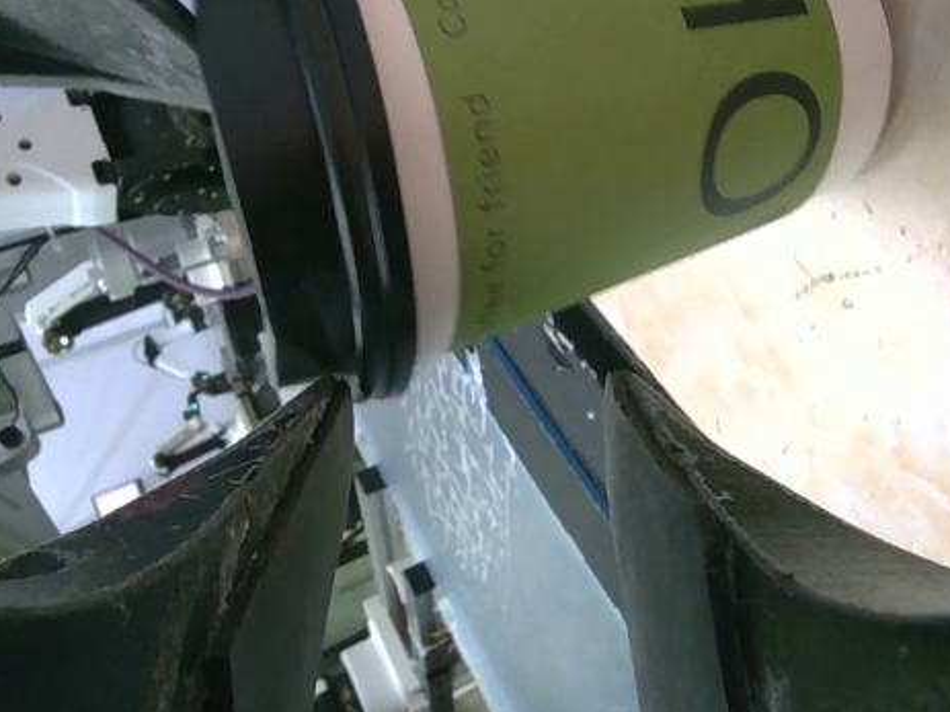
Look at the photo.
1. I want to know how far the black lid near x=304, y=138 is from the camera. Answer in a sentence.
That's 12.0 centimeters.
